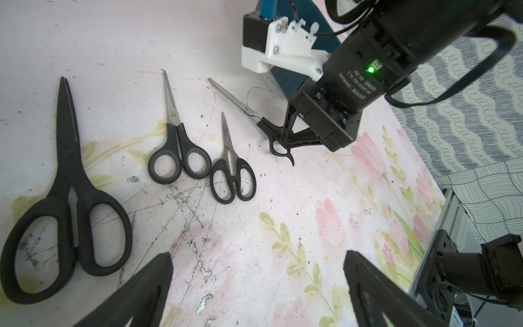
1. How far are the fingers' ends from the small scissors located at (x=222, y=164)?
roughly 14.5 centimeters
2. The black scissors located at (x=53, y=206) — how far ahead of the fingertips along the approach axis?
Around 4.7 centimeters to go.
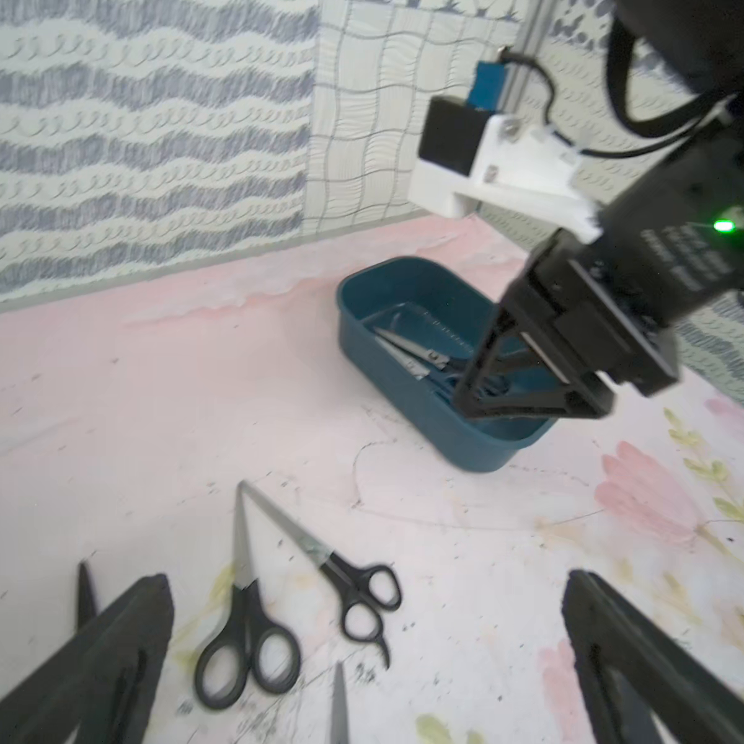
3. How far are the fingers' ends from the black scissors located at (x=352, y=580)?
roughly 23.4 centimeters
